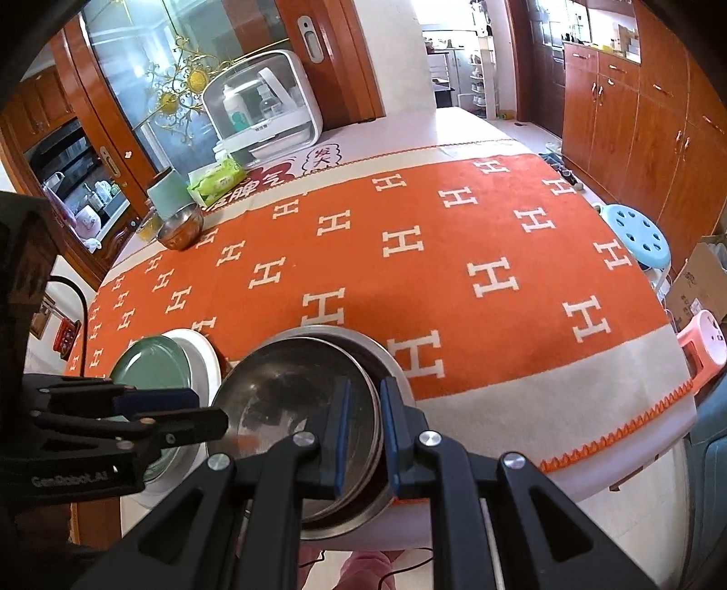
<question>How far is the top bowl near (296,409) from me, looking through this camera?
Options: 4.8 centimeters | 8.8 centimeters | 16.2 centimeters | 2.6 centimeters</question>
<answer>16.2 centimeters</answer>
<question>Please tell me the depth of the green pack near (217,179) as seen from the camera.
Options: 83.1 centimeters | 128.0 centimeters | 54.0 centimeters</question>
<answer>54.0 centimeters</answer>
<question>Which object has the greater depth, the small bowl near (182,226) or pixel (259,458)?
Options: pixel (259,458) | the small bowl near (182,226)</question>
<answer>the small bowl near (182,226)</answer>
